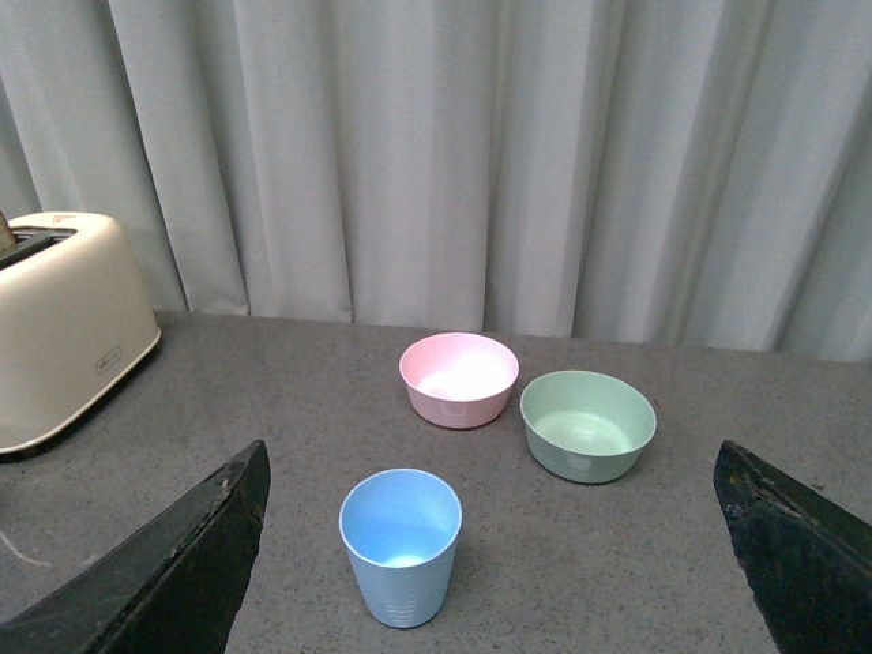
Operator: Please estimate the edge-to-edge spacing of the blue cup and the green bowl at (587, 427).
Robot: 12 cm
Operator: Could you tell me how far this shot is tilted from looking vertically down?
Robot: 61°
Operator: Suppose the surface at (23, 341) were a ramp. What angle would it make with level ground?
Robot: 86°
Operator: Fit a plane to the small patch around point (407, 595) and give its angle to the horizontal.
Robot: 82°
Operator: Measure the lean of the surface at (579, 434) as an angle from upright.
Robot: 83°
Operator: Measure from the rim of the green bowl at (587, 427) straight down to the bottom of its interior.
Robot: 4 cm
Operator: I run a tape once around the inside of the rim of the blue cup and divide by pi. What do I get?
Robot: 7 cm
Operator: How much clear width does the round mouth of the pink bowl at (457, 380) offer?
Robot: 11 cm
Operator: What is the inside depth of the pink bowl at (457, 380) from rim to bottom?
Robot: 4 cm
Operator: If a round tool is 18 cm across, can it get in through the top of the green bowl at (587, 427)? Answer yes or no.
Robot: no
